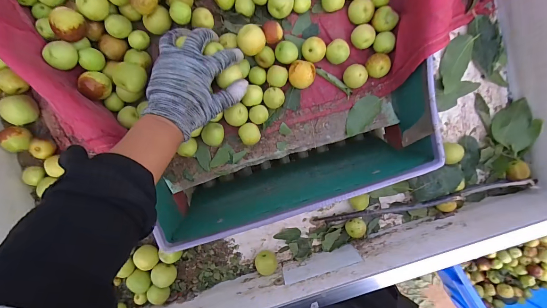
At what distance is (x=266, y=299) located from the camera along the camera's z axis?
39.2cm

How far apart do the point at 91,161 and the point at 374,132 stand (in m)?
0.480

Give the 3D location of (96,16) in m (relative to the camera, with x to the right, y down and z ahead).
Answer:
(-0.216, -0.167, 0.345)

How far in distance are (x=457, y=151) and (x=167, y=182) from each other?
0.450 m

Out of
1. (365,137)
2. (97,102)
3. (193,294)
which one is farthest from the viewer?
(365,137)

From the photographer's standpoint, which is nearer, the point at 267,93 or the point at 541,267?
the point at 267,93

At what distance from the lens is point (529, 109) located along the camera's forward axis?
17.29 inches

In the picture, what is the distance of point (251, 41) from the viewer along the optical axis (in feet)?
1.207

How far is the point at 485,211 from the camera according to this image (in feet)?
1.453

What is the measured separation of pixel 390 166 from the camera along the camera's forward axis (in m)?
0.421

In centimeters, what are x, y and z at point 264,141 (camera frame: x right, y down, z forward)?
(-1.4, -2.0, 44.1)

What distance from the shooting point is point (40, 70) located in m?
0.326

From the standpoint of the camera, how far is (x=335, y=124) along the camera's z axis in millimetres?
447

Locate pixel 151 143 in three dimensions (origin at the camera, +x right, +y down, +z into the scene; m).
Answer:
(-0.130, -0.011, 0.302)

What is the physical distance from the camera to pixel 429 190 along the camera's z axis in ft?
1.464

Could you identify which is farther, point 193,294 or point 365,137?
point 365,137

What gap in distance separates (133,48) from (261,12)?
18.1cm

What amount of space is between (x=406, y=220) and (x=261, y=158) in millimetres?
263

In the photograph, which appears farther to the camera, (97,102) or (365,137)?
(365,137)

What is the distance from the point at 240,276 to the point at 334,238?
16.6 centimetres

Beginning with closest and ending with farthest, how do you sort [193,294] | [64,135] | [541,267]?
[64,135] → [193,294] → [541,267]

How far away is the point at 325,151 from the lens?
548mm

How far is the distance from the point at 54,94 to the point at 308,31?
13.07 inches
